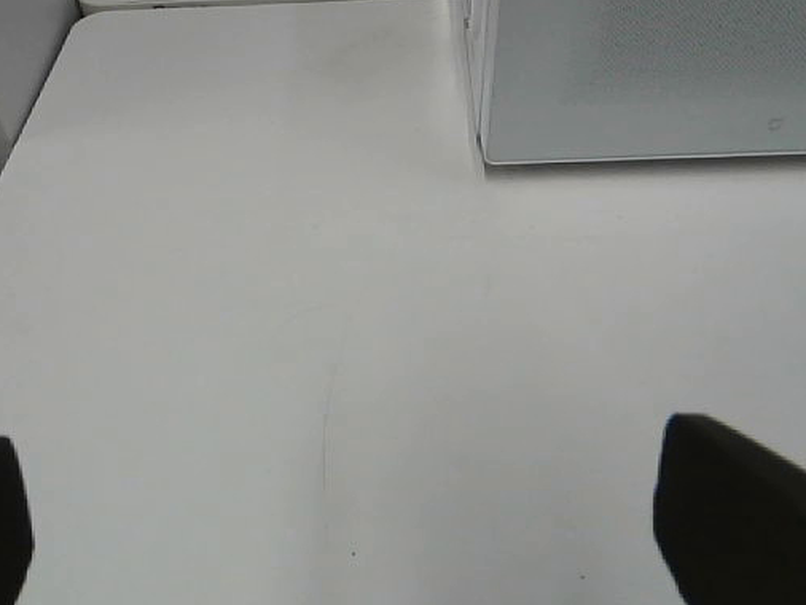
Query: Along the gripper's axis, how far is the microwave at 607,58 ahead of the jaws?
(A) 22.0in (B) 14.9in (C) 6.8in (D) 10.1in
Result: B
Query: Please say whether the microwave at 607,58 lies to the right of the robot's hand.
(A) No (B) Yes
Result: B
